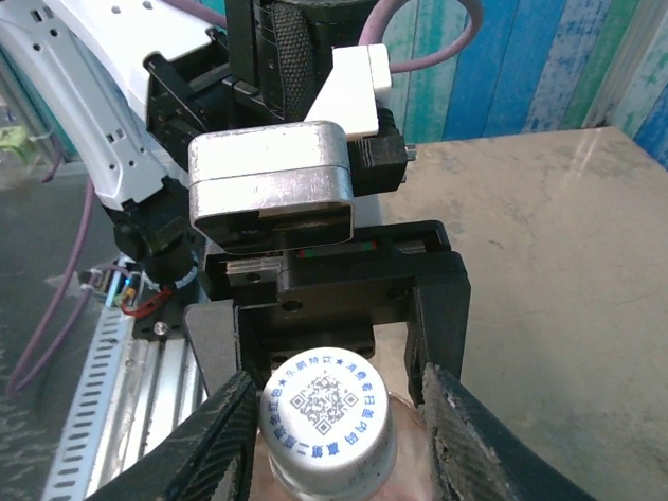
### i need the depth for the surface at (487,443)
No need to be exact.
6 centimetres.

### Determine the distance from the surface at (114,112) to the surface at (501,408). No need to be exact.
47 centimetres.

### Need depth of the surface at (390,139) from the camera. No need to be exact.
11 centimetres.

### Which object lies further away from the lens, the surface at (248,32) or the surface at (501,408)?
The surface at (501,408).

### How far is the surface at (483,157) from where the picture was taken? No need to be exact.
71 centimetres.

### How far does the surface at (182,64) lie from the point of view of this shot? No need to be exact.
24 centimetres.

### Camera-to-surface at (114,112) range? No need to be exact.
37 centimetres.

